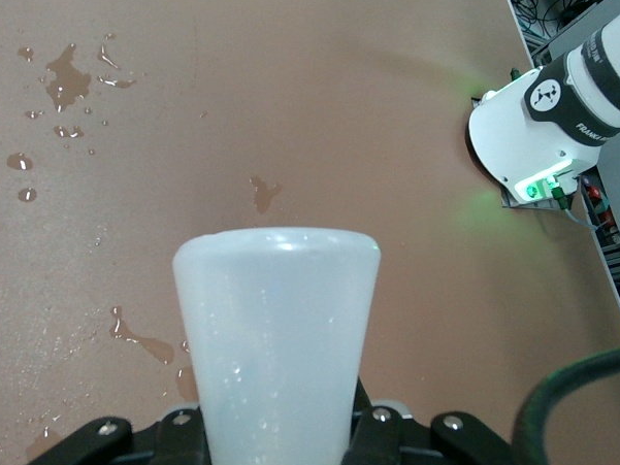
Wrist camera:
(1) From the point at (529, 109), how far is the point at pixel (275, 346)? A rough figure will do. Tell me briefly.
Solution: Best guess: 505 millimeters.
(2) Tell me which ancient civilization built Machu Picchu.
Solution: Machu Picchu was built by the Inca in the 15th century.
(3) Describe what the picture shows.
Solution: A wrist camera view looks down past a whitish cup between black gripper fingers at a wet brown tabletop, with a white robot arm base glowing green at the upper right.
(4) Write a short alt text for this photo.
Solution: A pale cup held by a black gripper above a brown surface spotted with liquid, with a white robot base nearby.
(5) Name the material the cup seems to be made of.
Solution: Translucent plastic
